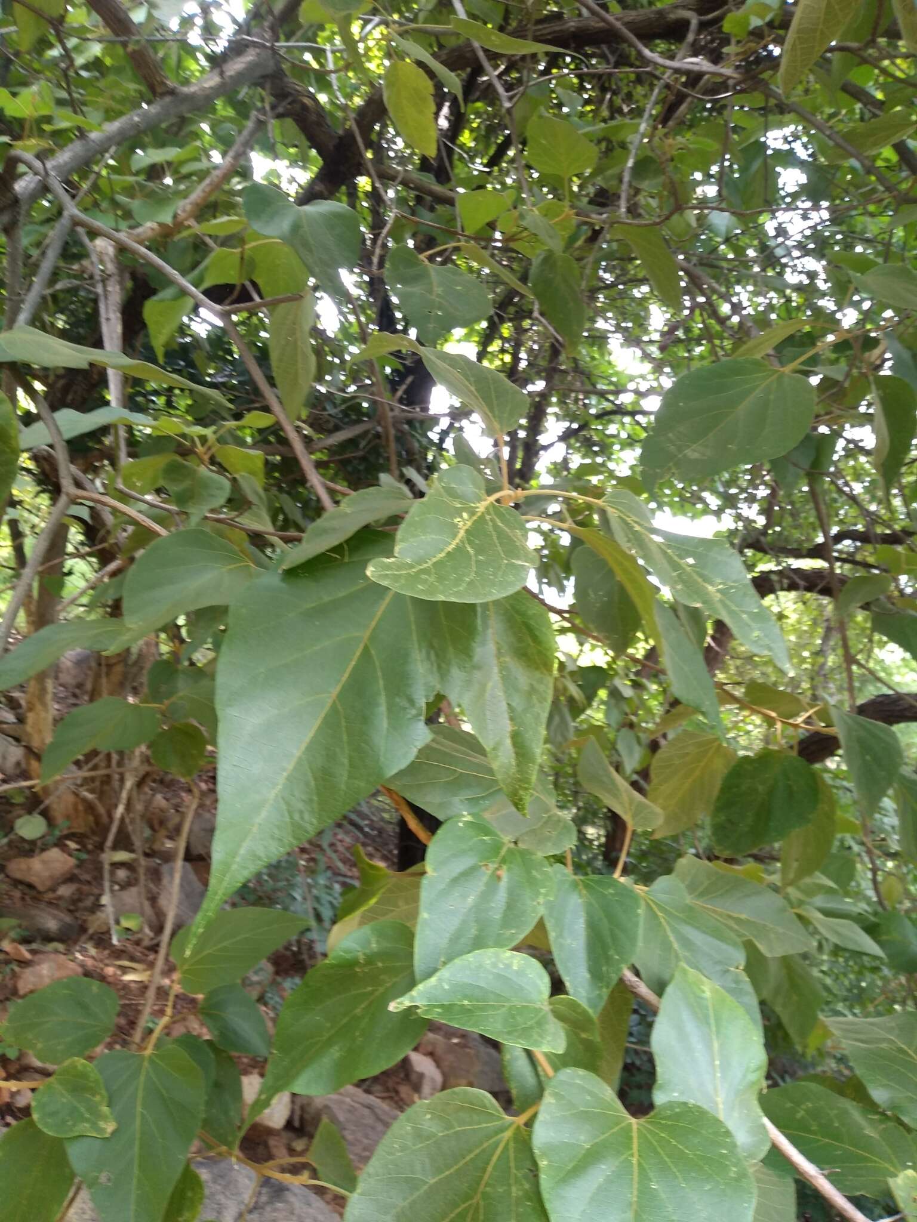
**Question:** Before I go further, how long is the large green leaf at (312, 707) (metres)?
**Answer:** 0.163 m

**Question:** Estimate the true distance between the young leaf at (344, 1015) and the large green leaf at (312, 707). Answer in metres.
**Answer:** 0.150 m

